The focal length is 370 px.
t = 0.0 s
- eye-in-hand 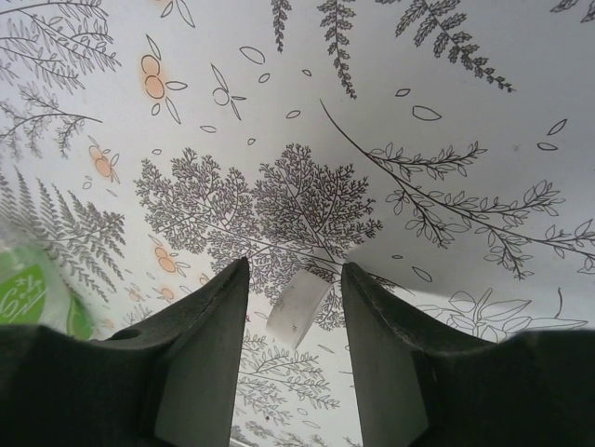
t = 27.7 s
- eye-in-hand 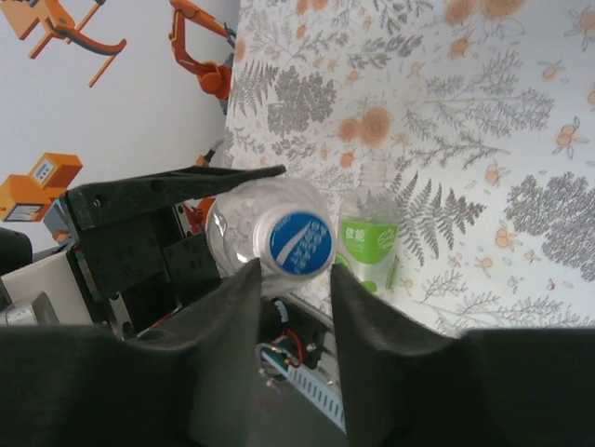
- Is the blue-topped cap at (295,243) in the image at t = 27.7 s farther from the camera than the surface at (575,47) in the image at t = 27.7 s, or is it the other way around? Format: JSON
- {"value": "surface at (575,47) in the image at t = 27.7 s"}
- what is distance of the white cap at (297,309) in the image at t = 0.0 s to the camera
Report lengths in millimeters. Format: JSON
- {"value_mm": 152}
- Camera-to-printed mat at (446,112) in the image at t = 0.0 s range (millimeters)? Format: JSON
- {"value_mm": 106}
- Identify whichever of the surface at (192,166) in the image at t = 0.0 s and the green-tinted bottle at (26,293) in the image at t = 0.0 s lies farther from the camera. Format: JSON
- {"value": "green-tinted bottle at (26,293) in the image at t = 0.0 s"}
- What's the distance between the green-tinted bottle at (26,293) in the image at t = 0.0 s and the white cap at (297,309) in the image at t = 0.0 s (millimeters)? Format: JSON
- {"value_mm": 190}
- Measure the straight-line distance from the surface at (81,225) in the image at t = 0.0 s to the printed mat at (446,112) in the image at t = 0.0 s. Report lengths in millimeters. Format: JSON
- {"value_mm": 210}
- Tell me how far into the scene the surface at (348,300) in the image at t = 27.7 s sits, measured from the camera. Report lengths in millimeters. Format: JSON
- {"value_mm": 102}
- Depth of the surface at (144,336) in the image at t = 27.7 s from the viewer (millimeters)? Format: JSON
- {"value_mm": 73}
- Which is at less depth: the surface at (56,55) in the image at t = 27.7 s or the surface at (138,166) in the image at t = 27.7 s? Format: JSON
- {"value": "surface at (56,55) in the image at t = 27.7 s"}
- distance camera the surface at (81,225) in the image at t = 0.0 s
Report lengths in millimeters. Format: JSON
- {"value_mm": 218}
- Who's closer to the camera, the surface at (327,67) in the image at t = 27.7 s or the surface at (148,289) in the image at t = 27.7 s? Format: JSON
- {"value": "surface at (148,289) in the image at t = 27.7 s"}
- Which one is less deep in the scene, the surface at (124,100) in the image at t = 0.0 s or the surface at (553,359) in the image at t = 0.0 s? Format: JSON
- {"value": "surface at (553,359) in the image at t = 0.0 s"}
